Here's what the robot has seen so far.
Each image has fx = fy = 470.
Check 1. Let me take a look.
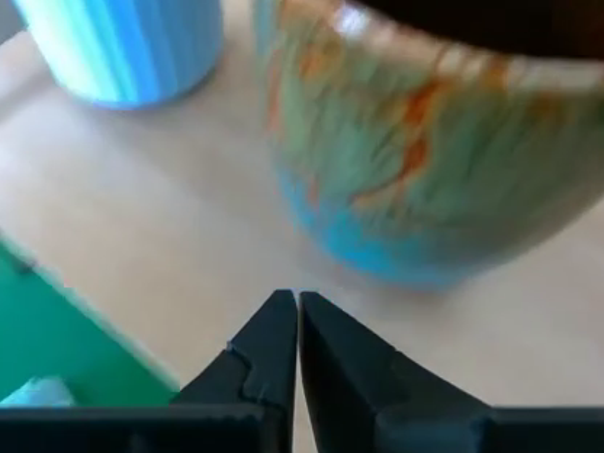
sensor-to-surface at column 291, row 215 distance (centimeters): 19.5
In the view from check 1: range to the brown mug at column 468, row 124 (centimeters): 8.1
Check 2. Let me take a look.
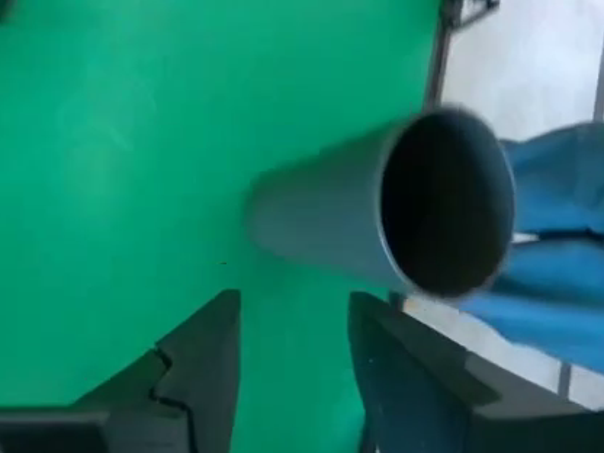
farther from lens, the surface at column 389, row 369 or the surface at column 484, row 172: surface at column 484, row 172
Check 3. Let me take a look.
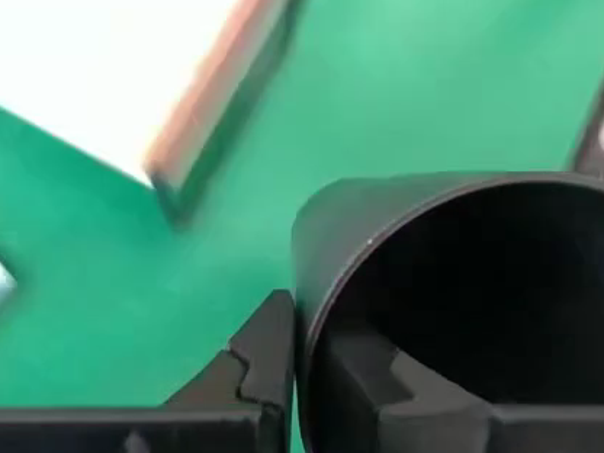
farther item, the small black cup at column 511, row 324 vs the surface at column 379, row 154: surface at column 379, row 154
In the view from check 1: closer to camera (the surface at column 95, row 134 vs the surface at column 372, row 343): surface at column 372, row 343
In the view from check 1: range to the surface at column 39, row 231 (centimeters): 18.6
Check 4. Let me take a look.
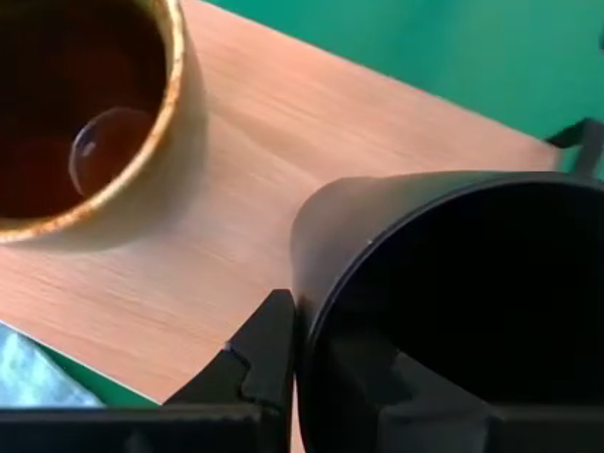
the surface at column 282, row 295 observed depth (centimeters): 10.3
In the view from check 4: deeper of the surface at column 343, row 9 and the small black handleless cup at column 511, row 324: surface at column 343, row 9
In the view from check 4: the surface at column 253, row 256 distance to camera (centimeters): 23.8
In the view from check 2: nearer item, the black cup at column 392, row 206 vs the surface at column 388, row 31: black cup at column 392, row 206
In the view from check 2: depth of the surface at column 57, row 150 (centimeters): 24.0
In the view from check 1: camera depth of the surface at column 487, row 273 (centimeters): 18.6
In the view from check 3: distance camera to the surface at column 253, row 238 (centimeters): 38.2
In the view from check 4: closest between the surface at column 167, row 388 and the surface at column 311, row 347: surface at column 311, row 347
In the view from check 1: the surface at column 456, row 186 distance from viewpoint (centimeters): 9.5
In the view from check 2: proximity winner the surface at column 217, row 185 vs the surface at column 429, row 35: surface at column 217, row 185
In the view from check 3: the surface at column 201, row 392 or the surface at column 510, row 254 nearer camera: surface at column 201, row 392
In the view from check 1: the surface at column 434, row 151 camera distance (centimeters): 8.8
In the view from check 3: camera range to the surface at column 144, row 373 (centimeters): 35.3
